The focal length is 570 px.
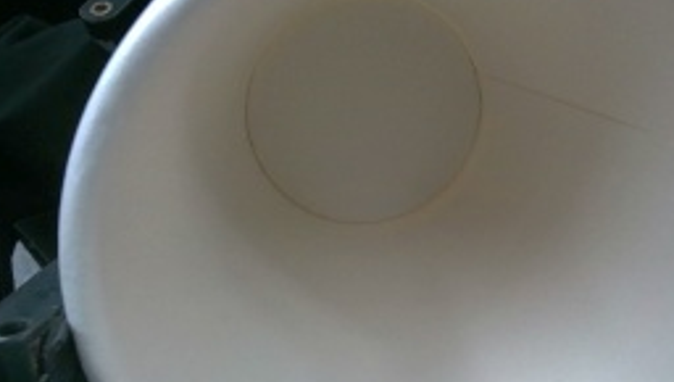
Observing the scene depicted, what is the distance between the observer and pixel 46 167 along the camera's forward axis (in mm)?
329

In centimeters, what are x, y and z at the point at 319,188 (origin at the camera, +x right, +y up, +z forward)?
(-0.4, 0.1, 13.4)

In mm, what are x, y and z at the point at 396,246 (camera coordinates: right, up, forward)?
(14, -13, 132)

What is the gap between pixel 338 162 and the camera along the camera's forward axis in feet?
0.425

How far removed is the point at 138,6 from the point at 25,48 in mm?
216

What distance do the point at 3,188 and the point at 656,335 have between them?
1.184ft

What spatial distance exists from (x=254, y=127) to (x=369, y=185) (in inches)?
1.21

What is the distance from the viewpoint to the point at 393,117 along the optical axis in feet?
0.408

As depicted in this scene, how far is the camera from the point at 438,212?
0.136 m

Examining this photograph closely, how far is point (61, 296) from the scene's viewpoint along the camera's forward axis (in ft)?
0.214

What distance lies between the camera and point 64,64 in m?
0.307

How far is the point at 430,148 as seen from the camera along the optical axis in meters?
0.130

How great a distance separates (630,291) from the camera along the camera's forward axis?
86mm

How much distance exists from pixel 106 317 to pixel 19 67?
0.302 m
